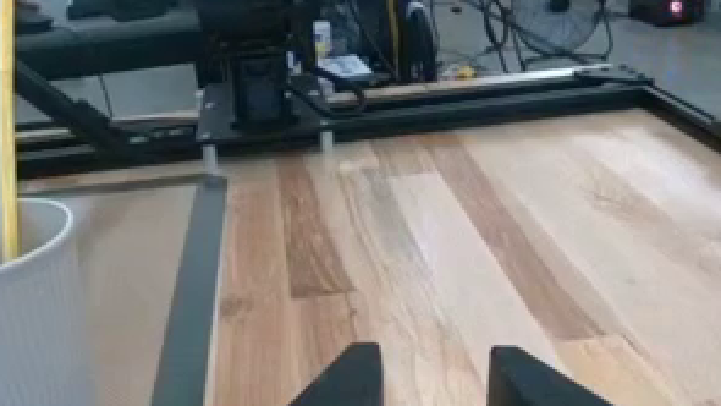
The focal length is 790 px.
- Report the depth value at the spot at <614, 67>.
- about 84.6 cm
- delta depth the spot at <529, 214> vs the spot at <690, 304>?
- about 13.0 cm
- Quick check: how far is the spot at <614, 67> from the spot at <690, 304>?
- about 46.7 cm
- What's the distance from my viewpoint to the spot at <504, 321>?
- about 43.3 cm
- What's the depth of the spot at <468, 331> in this frame?
- about 42.5 cm
